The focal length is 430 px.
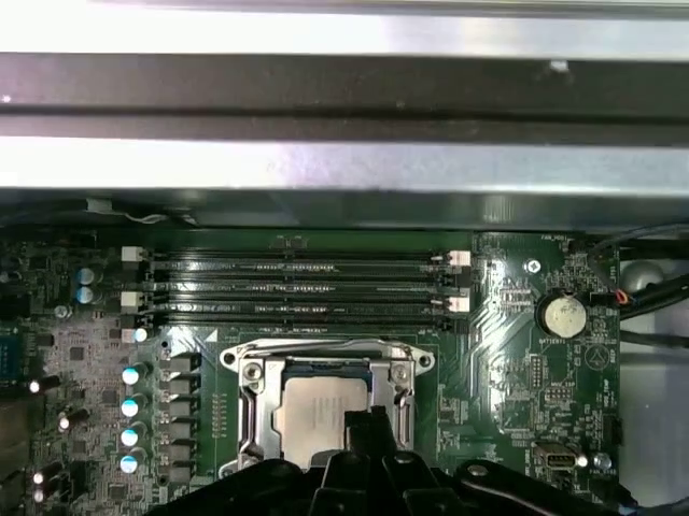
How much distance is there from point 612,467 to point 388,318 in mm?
131

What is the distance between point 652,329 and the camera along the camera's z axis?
0.733 ft

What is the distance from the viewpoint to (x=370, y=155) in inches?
2.28

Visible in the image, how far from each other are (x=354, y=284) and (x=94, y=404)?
0.457ft

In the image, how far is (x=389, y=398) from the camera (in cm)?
19.8

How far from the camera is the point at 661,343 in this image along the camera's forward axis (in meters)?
0.22

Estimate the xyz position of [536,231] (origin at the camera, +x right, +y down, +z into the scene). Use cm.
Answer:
(9.2, -1.5, 20.1)

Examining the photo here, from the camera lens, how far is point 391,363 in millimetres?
201

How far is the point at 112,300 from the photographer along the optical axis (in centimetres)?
20.6

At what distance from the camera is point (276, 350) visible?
20.3 cm

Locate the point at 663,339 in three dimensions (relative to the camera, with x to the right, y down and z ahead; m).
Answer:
(0.169, 0.040, 0.222)

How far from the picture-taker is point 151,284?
0.648 ft

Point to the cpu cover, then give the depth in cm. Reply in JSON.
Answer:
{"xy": [324, 360], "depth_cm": 20.1}

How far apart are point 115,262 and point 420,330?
15.1 cm

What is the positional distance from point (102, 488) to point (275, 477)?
0.15 meters
